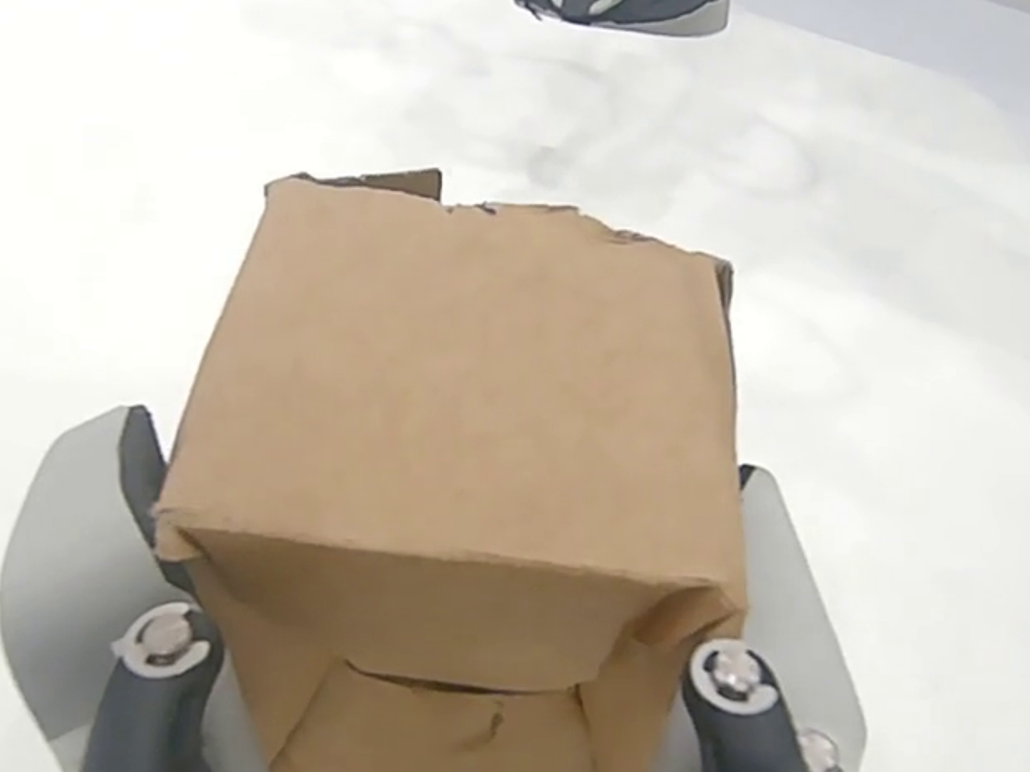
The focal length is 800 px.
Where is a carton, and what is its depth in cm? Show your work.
Pixel: (459, 483)
Endpoints: (167, 475), (741, 547)
Span in the image = sqrt((741 - 167)^2 + (547 - 475)^2) = 578 px
True span ≈ 6.7 cm
Depth = focal length * true span / span in the image = 800 * 6.7 / 578 = 9.3 cm
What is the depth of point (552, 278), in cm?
11.1
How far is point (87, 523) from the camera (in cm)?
9.2
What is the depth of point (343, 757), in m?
0.125
